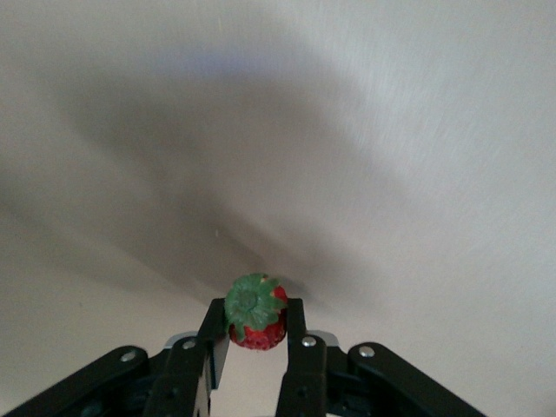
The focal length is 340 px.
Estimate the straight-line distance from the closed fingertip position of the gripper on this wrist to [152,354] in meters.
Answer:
0.066

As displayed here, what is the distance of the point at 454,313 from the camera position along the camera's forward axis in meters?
0.167

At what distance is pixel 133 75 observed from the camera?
5.50 inches

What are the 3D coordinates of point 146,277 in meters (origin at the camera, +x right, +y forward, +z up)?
(-0.068, 0.169, -0.034)

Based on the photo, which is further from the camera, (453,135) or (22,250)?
(22,250)

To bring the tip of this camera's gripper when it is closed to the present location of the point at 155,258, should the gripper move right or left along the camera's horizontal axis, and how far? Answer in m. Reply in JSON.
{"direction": "left", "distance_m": 0.051}

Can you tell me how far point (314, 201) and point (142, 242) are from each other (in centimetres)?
8.6

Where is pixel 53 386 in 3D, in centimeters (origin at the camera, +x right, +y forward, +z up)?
(-6.9, 10.1, -5.3)

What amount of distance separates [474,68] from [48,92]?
17.8cm

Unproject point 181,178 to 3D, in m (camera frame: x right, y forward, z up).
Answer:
(-0.045, 0.152, 0.014)

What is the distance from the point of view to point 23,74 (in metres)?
0.142

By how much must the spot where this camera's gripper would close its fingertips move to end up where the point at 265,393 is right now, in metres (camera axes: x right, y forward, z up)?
(0.002, 0.025, -0.044)

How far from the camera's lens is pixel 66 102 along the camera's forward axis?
0.144 metres

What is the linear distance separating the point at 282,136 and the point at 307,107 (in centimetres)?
1.6

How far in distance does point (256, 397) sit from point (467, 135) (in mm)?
173

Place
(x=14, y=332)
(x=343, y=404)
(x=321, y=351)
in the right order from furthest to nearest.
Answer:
(x=14, y=332) → (x=321, y=351) → (x=343, y=404)

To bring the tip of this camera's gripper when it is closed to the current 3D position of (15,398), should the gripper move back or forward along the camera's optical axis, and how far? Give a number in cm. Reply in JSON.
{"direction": "forward", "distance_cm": 3.4}

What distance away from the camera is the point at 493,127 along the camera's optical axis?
139 millimetres

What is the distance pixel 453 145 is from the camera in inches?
5.60

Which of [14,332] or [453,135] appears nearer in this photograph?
[453,135]

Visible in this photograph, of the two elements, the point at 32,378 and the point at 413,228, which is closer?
the point at 413,228

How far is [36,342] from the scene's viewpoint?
0.607 ft

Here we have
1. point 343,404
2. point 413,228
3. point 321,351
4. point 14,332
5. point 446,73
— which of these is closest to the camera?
point 343,404

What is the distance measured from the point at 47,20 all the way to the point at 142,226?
93 millimetres

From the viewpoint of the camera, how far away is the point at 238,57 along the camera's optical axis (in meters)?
0.136

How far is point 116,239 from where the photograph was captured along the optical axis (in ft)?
0.536

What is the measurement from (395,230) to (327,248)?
0.107ft
